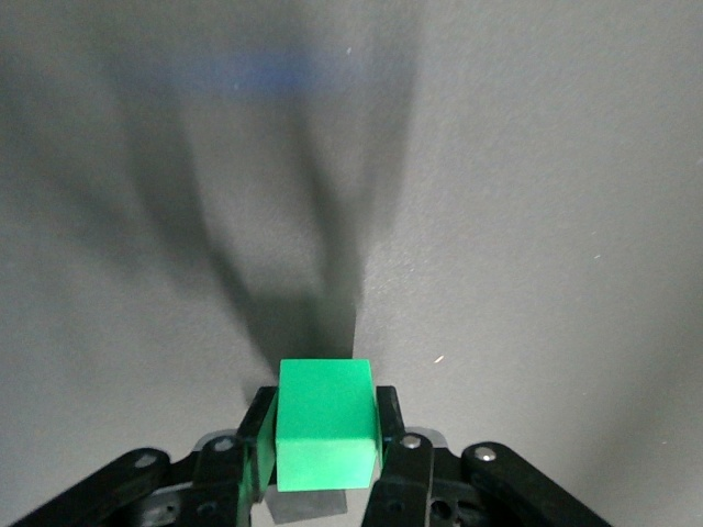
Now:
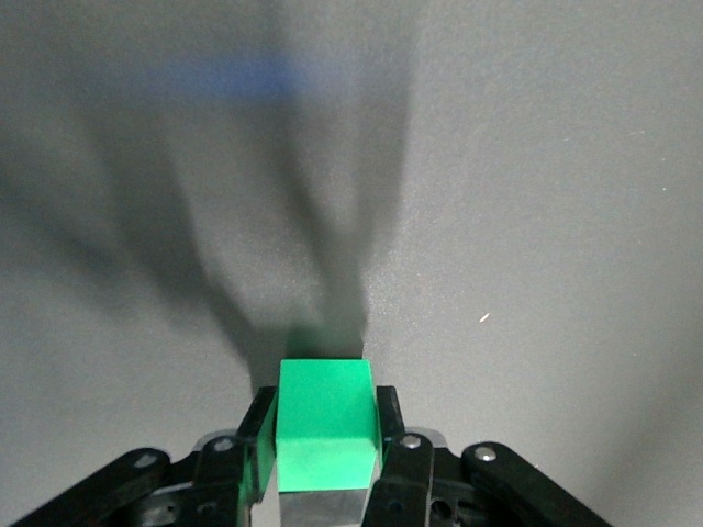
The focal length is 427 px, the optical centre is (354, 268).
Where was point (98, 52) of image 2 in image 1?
[104, 152]
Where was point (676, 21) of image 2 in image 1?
[589, 127]
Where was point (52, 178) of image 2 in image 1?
[65, 243]
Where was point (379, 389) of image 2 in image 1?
on the gripper
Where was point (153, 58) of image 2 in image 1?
[148, 156]
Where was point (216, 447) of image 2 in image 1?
on the gripper
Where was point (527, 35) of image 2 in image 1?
[461, 137]
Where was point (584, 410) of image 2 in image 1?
[540, 440]
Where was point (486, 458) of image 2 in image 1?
on the gripper
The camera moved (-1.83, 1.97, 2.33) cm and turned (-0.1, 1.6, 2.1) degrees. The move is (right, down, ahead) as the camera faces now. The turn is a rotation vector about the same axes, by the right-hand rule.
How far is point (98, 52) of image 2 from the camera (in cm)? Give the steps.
Same point in image 1: (104, 152)
Lens distortion: small
With the camera's turn undone = (104, 152) rotated by (0.1, -1.6, -2.1) degrees = (83, 159)
Disparity in y = 159 - 52 = 107 px
Pixels from centre = 159 - 268 = -109 px
Depth = (focal length * move down - pixels from centre * move ahead) / disparity = (427 * 1.97 - (-109) * 2.33) / 107 = (841.19 - (-253.97)) / 107 = 1095.16 / 107 = 10.2 cm
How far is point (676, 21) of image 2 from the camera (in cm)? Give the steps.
Same point in image 1: (589, 127)
Lens distortion: small
With the camera's turn undone = (589, 127) rotated by (0.1, -1.6, -2.1) degrees = (569, 120)
Disparity in x = 569 - 676 = -107 px
Pixels from centre = 569 - 354 = 215 px
Depth = (focal length * move right - pixels from centre * move ahead) / disparity = (427 * (-1.83) - 215 * 2.33) / (-107) = (-781.41 - 500.95) / (-107) = -1282.36 / (-107) = 12.0 cm
